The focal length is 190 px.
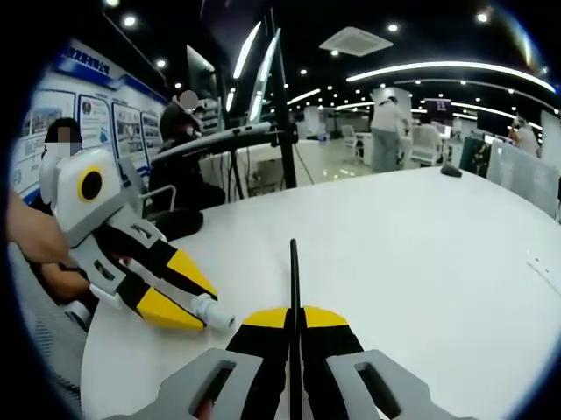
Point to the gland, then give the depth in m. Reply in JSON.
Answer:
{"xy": [212, 311], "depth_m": 0.107}

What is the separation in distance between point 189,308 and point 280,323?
11.1cm

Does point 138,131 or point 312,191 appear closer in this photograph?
point 312,191

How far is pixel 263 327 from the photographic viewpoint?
0.075 meters

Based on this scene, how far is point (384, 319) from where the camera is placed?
0.114 meters

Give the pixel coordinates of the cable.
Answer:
(294, 267)

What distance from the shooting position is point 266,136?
0.373m

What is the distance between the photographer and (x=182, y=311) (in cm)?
9.8

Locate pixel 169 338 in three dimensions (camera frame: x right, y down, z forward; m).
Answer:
(-0.099, 0.102, 0.108)

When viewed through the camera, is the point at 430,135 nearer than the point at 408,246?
No

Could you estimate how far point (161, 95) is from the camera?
2.464 meters

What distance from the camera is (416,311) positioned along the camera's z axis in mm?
110

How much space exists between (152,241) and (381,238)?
0.812 ft

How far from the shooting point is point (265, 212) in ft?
1.036

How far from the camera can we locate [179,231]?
0.852 feet

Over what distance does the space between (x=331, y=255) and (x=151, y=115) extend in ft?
12.358

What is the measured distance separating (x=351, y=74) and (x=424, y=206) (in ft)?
17.917

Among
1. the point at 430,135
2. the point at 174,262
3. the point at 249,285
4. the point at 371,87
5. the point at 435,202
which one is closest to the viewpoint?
the point at 174,262

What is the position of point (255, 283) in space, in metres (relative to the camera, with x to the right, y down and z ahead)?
(-0.031, 0.063, 0.170)
